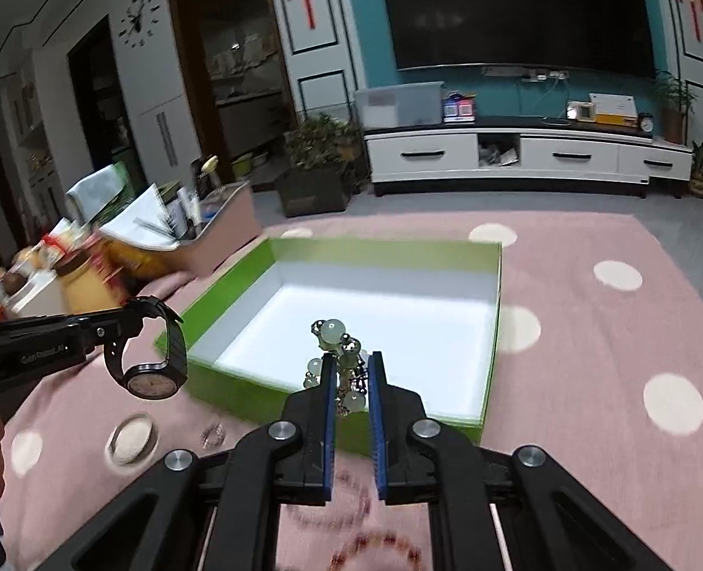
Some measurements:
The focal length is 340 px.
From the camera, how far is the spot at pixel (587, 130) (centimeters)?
136.8
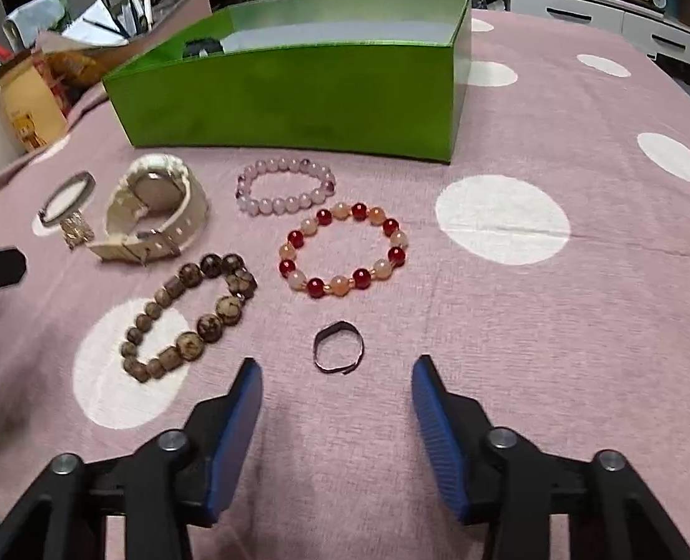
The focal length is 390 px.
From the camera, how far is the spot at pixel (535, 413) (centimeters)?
12.3
